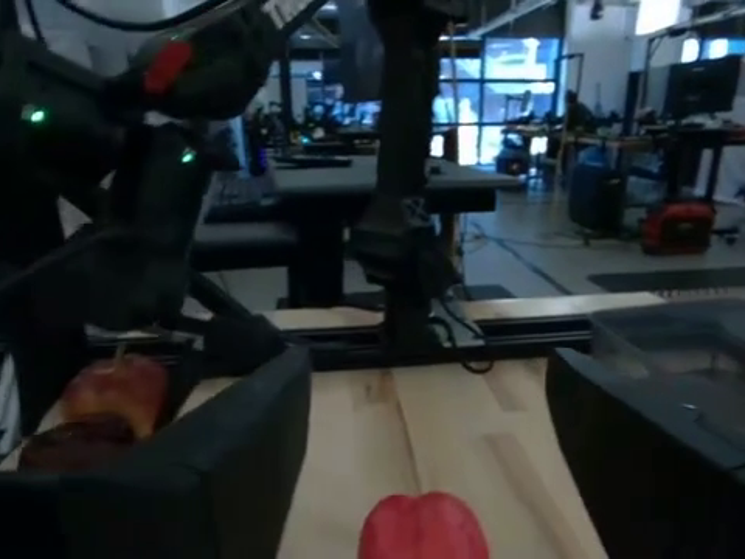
Is the strip of image to the left of the red apple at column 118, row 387 wider than the strip to its right?
A: yes
B: no
B

If the robot's rightward approach in the camera view was meant to end in line with the red apple, which error did it make, stopped short or overshot?
A: stopped short
B: overshot
B

With equal real widths, which would appear narrower in the image: the red pepper at column 424, row 527 or the red apple?
A: the red pepper
B: the red apple
B

If the red pepper at column 424, row 527 and the red apple swapped places, would the red pepper at column 424, row 527 end up farther from the camera than it is now?
A: yes
B: no
A

With image rows numbered from the top starting at zero, is the row number of the red apple larger than that of the red pepper at column 424, row 527?
A: no
B: yes
A

